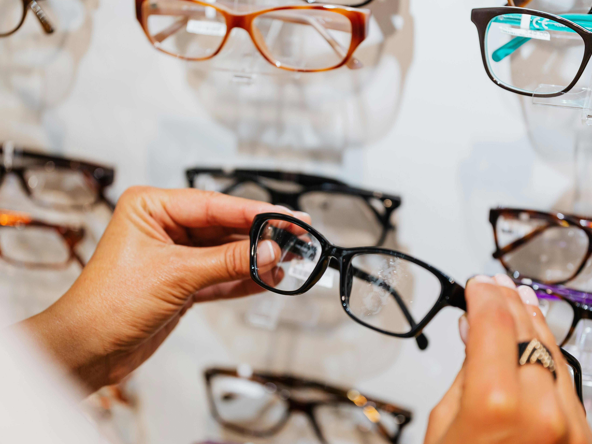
Q: Is the eyeglasses lens at (305, 37) or is the eyeglass rim at (344, 262) the farther one from the camera?
1: the eyeglass rim 2: the eyeglasses lens
A: 2: the eyeglasses lens
Q: What's the biggest dimension of the brown eyeglass frame at (309, 407)?
1: 144 millimetres 2: 1475 millimetres 3: 679 millimetres 4: 313 millimetres
A: 1: 144 millimetres
Q: Q: distance between the eyeglass rim at (344, 262) and the eyeglasses lens at (305, 37)?
1: 140 millimetres 2: 222 millimetres
A: 1: 140 millimetres
Q: how long is the plastic frame glasses at (307, 189) actually, not in the image
1: 134 millimetres 2: 65 millimetres
A: 1: 134 millimetres
